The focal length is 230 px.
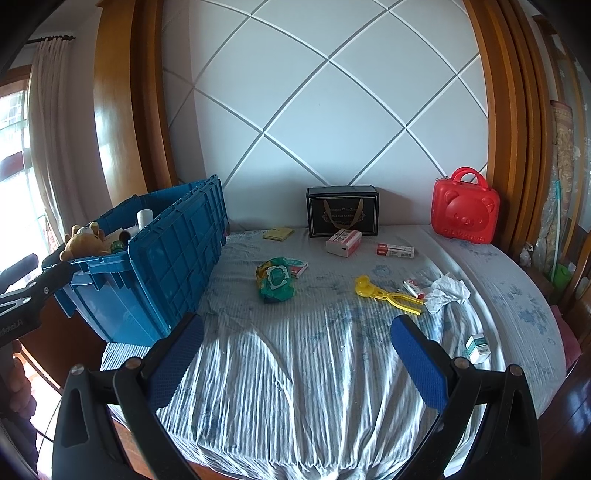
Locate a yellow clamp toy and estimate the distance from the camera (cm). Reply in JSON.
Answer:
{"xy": [386, 293], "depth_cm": 57.1}

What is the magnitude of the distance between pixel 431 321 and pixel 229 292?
0.58 m

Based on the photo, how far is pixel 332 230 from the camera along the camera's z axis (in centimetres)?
91.3

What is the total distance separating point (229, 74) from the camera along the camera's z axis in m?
0.72

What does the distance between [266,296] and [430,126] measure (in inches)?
37.43

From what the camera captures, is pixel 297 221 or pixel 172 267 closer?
pixel 172 267

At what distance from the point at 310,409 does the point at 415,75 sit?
1.17 metres

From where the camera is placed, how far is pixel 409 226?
0.95 m

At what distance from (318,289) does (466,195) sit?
0.68 meters

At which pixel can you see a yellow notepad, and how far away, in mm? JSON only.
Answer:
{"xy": [277, 234], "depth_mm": 972}

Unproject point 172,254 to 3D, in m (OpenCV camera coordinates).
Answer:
(-0.254, 0.009, 0.421)

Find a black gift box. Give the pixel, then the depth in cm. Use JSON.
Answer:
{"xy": [341, 216], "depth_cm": 87.3}

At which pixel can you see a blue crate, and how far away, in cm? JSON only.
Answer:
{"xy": [174, 266], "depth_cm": 42.0}

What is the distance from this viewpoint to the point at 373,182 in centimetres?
91.5

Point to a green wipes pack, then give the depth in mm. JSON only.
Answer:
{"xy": [276, 282], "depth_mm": 641}

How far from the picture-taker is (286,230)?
3.269 feet

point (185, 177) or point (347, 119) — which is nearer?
point (347, 119)

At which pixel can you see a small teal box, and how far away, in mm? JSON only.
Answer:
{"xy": [478, 348], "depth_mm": 332}

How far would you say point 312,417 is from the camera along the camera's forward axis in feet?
1.06

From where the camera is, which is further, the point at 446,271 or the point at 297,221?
the point at 297,221

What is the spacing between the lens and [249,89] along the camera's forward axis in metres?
0.76

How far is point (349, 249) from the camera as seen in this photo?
763 mm

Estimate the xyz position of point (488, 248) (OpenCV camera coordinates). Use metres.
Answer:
(0.815, -0.006, 0.698)
